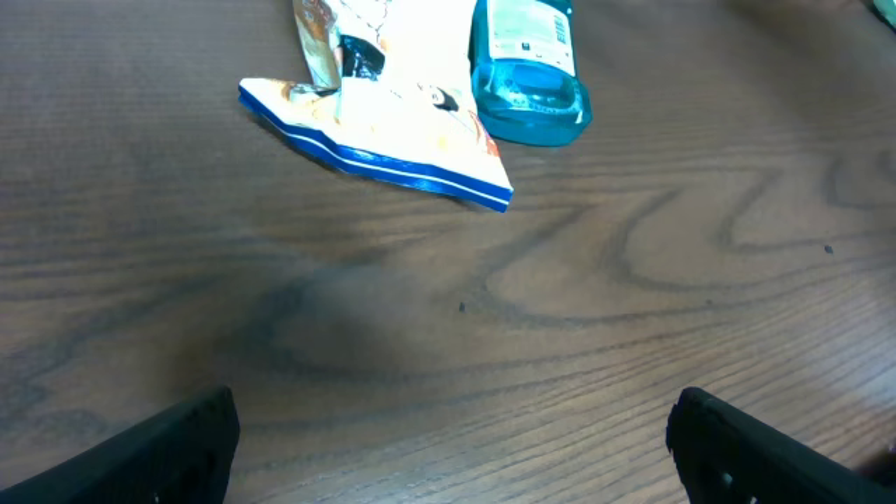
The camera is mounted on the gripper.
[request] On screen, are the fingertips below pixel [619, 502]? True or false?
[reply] false
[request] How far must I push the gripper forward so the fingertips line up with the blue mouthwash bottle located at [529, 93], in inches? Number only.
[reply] 8
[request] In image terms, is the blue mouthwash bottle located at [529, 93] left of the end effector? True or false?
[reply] false
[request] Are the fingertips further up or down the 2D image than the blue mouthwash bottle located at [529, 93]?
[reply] down
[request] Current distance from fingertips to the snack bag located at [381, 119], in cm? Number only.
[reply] 16
